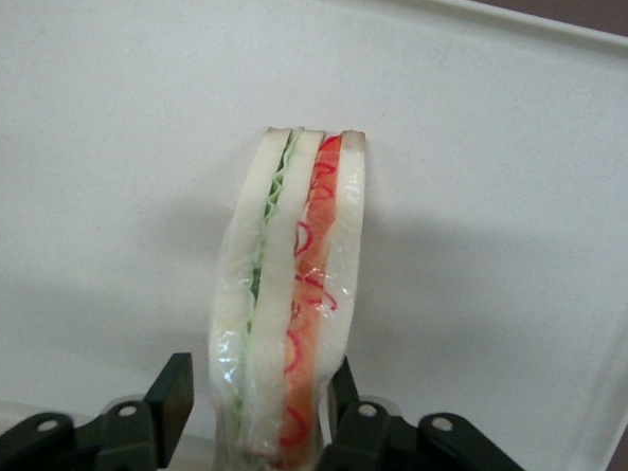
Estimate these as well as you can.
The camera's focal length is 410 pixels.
Query: Report the tray at (77, 193)'s offset above or below the gripper's aim line in the gripper frame. (Unit: centimeters)
Result: 6.8 cm up in the wrist view.
